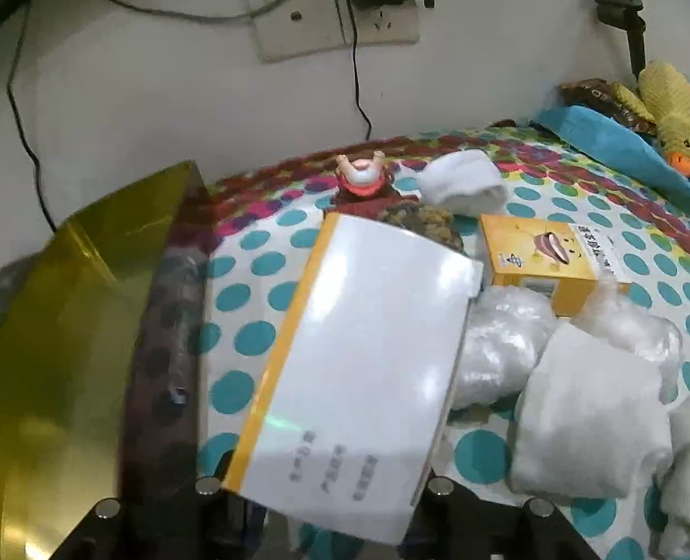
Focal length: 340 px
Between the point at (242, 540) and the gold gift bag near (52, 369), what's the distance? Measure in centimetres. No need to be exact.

23 centimetres

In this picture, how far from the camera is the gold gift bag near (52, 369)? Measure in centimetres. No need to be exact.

17 centimetres

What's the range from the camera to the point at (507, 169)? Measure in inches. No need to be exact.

12 inches

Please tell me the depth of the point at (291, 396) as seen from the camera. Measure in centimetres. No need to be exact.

7 centimetres

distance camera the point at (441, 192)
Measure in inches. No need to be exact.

8 inches

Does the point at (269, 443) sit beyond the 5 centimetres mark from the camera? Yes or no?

Yes

